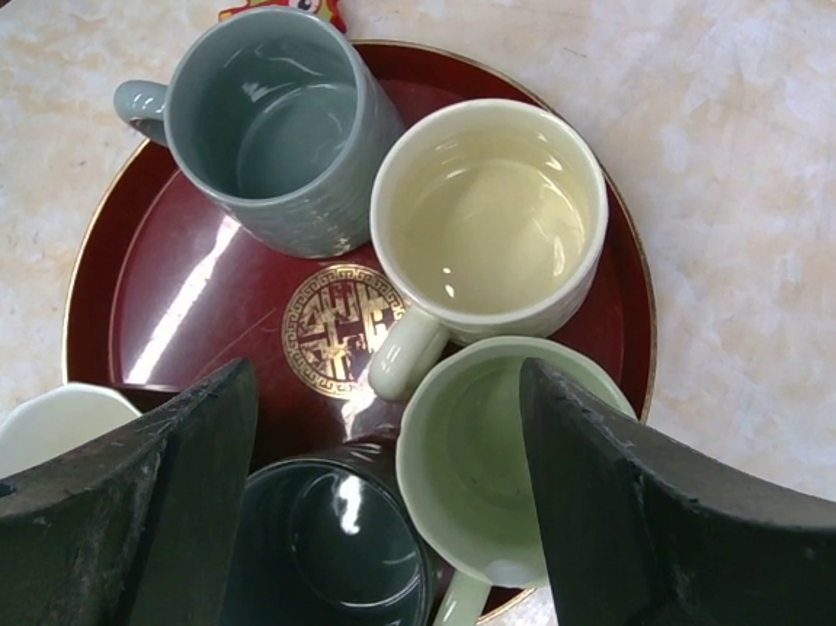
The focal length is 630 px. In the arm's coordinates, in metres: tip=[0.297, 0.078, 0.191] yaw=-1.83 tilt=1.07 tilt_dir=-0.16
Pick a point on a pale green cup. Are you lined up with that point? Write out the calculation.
Pale green cup: pixel (461, 464)
Going straight down, the gripper lands at: (430, 385)
Error right in the image: about 0.009 m
Error up in the image: about -0.030 m
Image right, in the arm's axes = (cos(yaw), sin(yaw)) = (cos(-1.83), sin(-1.83)) = (-0.256, -0.967)
Image up, in the arm's axes = (-sin(yaw), cos(yaw)) = (0.967, -0.256)
Move = error right * image right + error up * image up = 0.009 * (-0.256, -0.967) + (-0.030) * (0.967, -0.256) = (-0.031, -0.001) m
New position = tip + move = (0.297, 0.078) + (-0.031, -0.001) = (0.266, 0.077) m
Length of the move = sqrt((-0.031)^2 + (-0.001)^2) = 0.031 m
Lined up (within 0.02 m)? 0.031 >= 0.02, so no
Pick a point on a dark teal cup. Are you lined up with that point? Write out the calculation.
Dark teal cup: pixel (333, 571)
Going straight down, the gripper lands at: (430, 385)
Error right in the image: about -0.058 m
Error up in the image: about -0.087 m
Image right, in the arm's axes = (cos(yaw), sin(yaw)) = (cos(-1.83), sin(-1.83)) = (-0.256, -0.967)
Image up, in the arm's axes = (-sin(yaw), cos(yaw)) = (0.967, -0.256)
Move = error right * image right + error up * image up = -0.058 * (-0.256, -0.967) + (-0.087) * (0.967, -0.256) = (-0.069, 0.078) m
New position = tip + move = (0.297, 0.078) + (-0.069, 0.078) = (0.228, 0.156) m
Length of the move = sqrt((-0.069)^2 + 0.078^2) = 0.104 m
Lined up (within 0.02 m)? 0.104 >= 0.02, so no
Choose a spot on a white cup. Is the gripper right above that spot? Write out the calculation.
White cup: pixel (80, 411)
Going straight down, the gripper lands at: (430, 385)
Error right in the image: about -0.128 m
Error up in the image: about -0.010 m
Image right, in the arm's axes = (cos(yaw), sin(yaw)) = (cos(-1.83), sin(-1.83)) = (-0.256, -0.967)
Image up, in the arm's axes = (-sin(yaw), cos(yaw)) = (0.967, -0.256)
Move = error right * image right + error up * image up = -0.128 * (-0.256, -0.967) + (-0.010) * (0.967, -0.256) = (0.023, 0.126) m
New position = tip + move = (0.297, 0.078) + (0.023, 0.126) = (0.320, 0.204) m
Length of the move = sqrt(0.023^2 + 0.126^2) = 0.128 m
Lined up (within 0.02 m)? 0.128 >= 0.02, so no
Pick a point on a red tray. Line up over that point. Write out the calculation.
Red tray: pixel (188, 299)
Going straight down, the gripper lands at: (430, 385)
Error right in the image: about -0.147 m
Error up in the image: about 0.051 m
Image right, in the arm's axes = (cos(yaw), sin(yaw)) = (cos(-1.83), sin(-1.83)) = (-0.256, -0.967)
Image up, in the arm's axes = (-sin(yaw), cos(yaw)) = (0.967, -0.256)
Move = error right * image right + error up * image up = -0.147 * (-0.256, -0.967) + 0.051 * (0.967, -0.256) = (0.087, 0.129) m
New position = tip + move = (0.297, 0.078) + (0.087, 0.129) = (0.384, 0.207) m
Length of the move = sqrt(0.087^2 + 0.129^2) = 0.156 m
Lined up already (within 0.02 m)? 0.156 >= 0.02, so no
